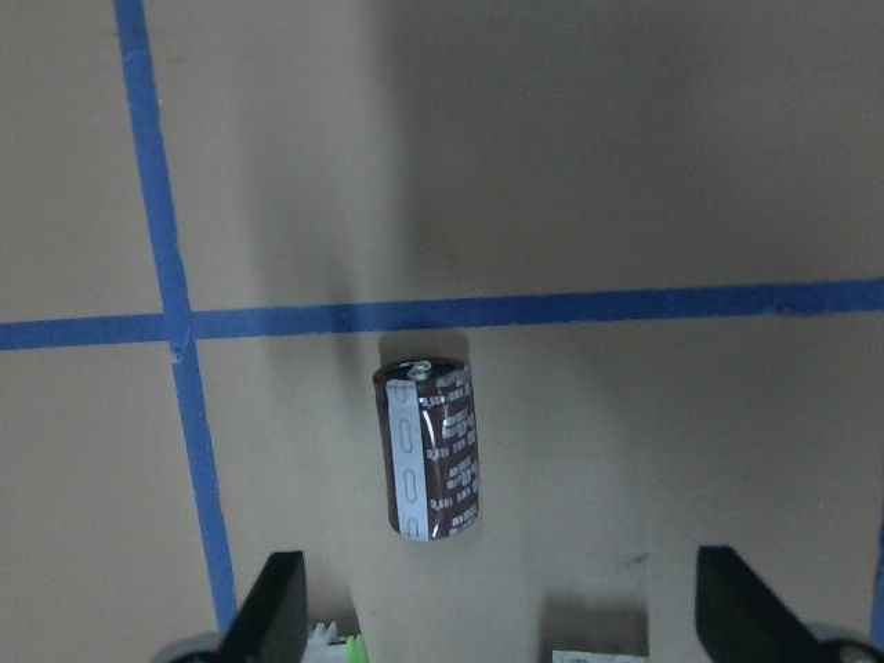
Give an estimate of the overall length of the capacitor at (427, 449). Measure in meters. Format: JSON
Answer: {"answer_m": 0.057}
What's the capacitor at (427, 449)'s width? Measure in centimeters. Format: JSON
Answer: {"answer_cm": 2.9}
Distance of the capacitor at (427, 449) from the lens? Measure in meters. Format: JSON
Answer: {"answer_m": 0.188}
